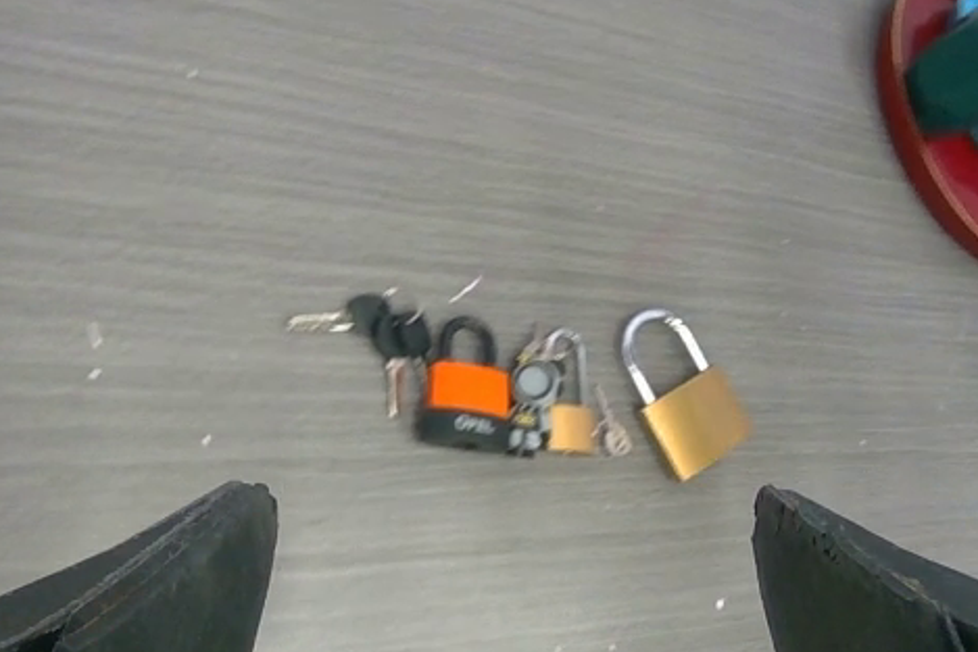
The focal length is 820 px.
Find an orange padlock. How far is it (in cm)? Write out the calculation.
Location: (463, 411)
Edge pixels: (428, 378), (509, 387)
Size in the image = √((509 - 428)² + (387 - 378)²) = 81 px
Real size ≈ 4.3 cm
Distance from the camera = focal length × real size / size in the image = 820 × 4.3 / 81 = 43.5 cm
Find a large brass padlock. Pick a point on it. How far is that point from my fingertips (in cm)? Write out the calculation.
Where the fingertips would meet: at (515, 504), depth ≈ 14.9 cm
Large brass padlock: at (695, 421), depth ≈ 49.0 cm
Ahead = object depth - fingertip depth = 49.0 - 14.9 = 34.1 cm
Right of the fingertips ≈ 10.0 cm
Down from the fingertips ≈ -0.8 cm
Straight-line distance = √(ahead² + right² + down²) = √(34.1² + 10.0² + (-0.8)²) = 35.5 cm
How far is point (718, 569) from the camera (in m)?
0.50
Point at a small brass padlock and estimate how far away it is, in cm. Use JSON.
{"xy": [570, 419], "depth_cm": 45.7}
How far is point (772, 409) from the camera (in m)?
0.54
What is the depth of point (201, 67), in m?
0.41
